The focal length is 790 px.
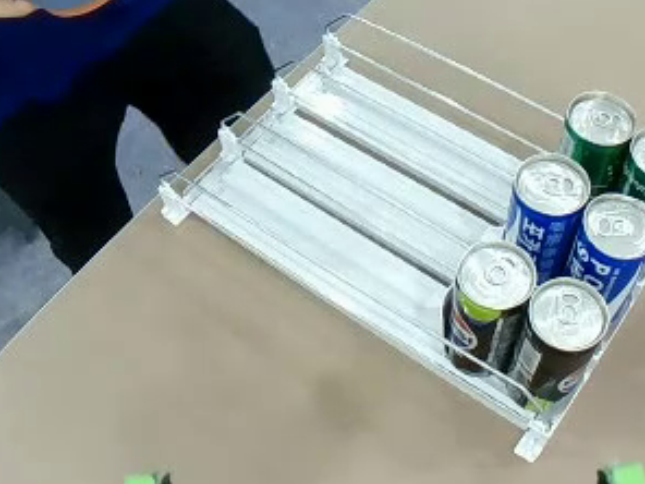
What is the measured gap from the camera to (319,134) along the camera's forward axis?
0.72 meters

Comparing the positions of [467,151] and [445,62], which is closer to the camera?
[467,151]

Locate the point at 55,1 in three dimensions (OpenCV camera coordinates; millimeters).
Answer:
(-180, -159, 487)

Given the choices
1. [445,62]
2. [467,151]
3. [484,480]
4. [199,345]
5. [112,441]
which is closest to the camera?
[484,480]

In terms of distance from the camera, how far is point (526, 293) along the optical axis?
48.0 centimetres

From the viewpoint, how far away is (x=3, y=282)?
174.1cm

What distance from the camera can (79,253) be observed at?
105.2 cm

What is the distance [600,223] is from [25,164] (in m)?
0.66

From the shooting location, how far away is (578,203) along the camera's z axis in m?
0.49

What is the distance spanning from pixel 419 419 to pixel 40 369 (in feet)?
1.02

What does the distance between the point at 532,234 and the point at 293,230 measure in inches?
8.79

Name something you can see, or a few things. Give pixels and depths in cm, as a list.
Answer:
- lanes (367,179): 68.4 cm

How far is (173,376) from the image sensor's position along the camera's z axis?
60.7cm

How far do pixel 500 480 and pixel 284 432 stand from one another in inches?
6.43

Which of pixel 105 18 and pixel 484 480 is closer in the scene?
pixel 484 480

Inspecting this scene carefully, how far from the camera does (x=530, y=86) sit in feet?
2.41

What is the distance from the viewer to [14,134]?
830 mm

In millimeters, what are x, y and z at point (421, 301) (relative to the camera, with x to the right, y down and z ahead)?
(78, 47, 614)
